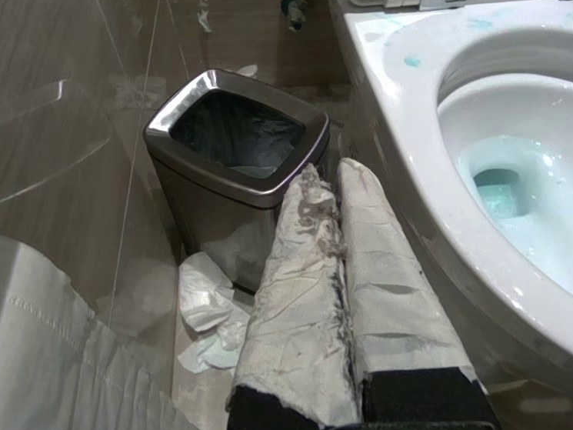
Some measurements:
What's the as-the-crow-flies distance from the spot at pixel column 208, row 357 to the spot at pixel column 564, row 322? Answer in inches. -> approximately 21.1 inches
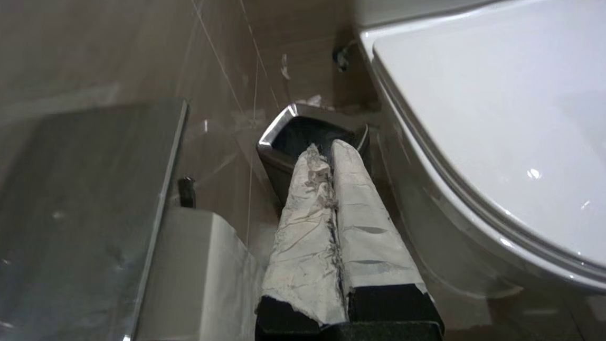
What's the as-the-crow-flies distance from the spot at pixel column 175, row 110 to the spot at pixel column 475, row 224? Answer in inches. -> approximately 15.3 inches
